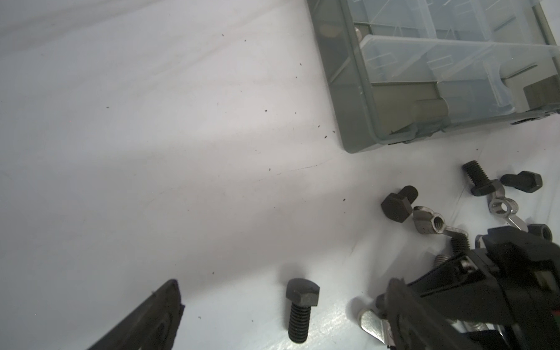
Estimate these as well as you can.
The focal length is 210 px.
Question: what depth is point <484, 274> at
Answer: Its depth is about 0.122 metres.

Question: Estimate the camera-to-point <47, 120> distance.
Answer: 0.131 metres, roughly.

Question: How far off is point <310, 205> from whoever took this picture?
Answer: Its depth is about 0.171 metres.

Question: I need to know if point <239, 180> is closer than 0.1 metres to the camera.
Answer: no

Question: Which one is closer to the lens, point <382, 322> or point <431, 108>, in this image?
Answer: Point <382, 322> is the nearer one.

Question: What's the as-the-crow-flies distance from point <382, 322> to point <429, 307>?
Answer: Around 0.114 metres, point to point.

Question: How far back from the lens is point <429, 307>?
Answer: 0.074 metres from the camera.

